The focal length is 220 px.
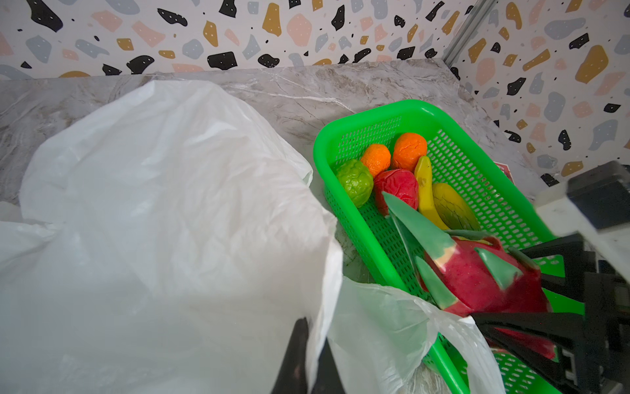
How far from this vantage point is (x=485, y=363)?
0.166m

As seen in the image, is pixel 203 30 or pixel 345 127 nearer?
pixel 345 127

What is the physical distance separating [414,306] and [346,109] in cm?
40.4

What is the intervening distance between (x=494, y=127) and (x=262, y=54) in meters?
0.592

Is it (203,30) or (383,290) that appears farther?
(203,30)

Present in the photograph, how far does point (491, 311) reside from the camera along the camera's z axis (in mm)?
213

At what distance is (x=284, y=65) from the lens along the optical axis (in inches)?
20.66

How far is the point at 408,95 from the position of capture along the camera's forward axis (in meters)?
0.549

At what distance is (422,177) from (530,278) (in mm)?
185

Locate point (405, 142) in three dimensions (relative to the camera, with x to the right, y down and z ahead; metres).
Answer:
(0.160, -0.103, 0.373)

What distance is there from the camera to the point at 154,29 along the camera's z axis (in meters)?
0.385

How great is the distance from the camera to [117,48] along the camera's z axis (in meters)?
0.386

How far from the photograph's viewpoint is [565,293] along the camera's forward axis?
0.227 metres

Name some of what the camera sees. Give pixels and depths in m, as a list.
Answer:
- red fruit (397, 186): 0.330 m
- green-yellow oblong fruit (453, 207): 0.354 m
- smaller orange (376, 159): 0.362 m
- banana (424, 190): 0.356 m
- bigger orange (409, 150): 0.369 m
- green round fruit (354, 182): 0.317 m

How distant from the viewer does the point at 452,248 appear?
235 mm

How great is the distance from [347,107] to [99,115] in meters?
0.419

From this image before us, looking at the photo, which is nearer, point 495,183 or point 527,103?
point 495,183

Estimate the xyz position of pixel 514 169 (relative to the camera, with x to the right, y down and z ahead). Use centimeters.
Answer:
(46.7, -8.2, 50.7)
